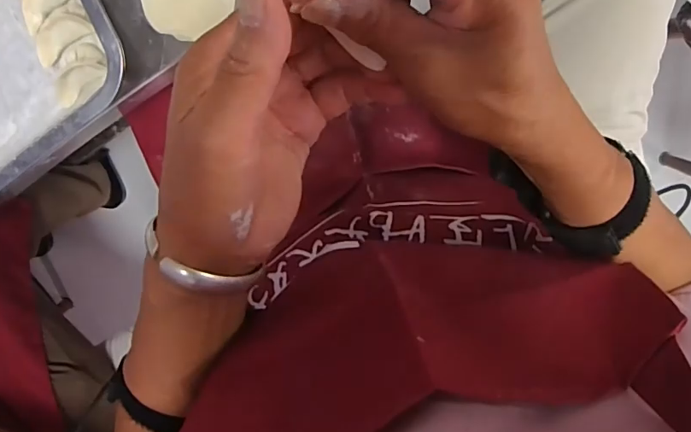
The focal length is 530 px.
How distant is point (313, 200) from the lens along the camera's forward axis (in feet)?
1.39

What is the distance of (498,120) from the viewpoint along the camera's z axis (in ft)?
0.65

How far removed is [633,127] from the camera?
39.2cm

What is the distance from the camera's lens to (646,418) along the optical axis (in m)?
0.17

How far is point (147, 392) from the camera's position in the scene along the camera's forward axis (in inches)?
10.19

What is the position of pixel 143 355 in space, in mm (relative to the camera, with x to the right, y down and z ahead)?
(-103, 74, 252)

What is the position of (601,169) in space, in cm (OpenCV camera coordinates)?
(11.9, -1.9, 22.5)

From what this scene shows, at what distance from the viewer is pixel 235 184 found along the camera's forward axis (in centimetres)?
18.7

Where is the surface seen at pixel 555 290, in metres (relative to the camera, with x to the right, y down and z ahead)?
(0.100, 0.038, 0.240)

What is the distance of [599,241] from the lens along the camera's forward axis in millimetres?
251

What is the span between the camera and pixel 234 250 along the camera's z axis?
0.21 metres

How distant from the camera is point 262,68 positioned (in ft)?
0.56

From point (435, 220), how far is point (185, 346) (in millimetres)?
173
